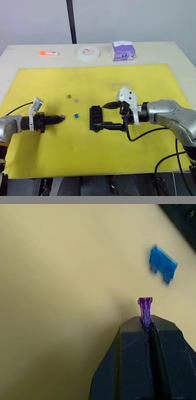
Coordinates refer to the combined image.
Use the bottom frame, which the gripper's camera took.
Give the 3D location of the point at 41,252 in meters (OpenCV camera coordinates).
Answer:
(-0.022, -0.020, 0.101)

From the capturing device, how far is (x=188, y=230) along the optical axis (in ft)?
0.61

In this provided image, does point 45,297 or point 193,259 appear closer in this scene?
point 45,297

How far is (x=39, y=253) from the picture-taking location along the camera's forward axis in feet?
0.33

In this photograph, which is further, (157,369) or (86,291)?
(86,291)

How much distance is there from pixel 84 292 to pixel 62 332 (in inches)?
0.87

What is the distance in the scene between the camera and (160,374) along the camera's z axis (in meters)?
0.06

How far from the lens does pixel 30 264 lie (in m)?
0.10

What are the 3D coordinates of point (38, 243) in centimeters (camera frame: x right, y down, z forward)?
(-2.4, -2.3, 10.2)

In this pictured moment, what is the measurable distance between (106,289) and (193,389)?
0.208 feet

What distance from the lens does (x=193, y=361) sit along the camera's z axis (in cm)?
6.5

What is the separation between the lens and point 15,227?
0.329ft

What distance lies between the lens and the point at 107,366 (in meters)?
0.07

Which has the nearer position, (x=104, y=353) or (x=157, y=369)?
(x=157, y=369)

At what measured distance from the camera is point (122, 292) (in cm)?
11.7

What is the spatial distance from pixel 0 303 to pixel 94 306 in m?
0.04

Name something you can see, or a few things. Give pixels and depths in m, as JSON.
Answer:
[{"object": "purple fuse", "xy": [144, 308], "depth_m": 0.093}]

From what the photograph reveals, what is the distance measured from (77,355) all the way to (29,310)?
0.076ft
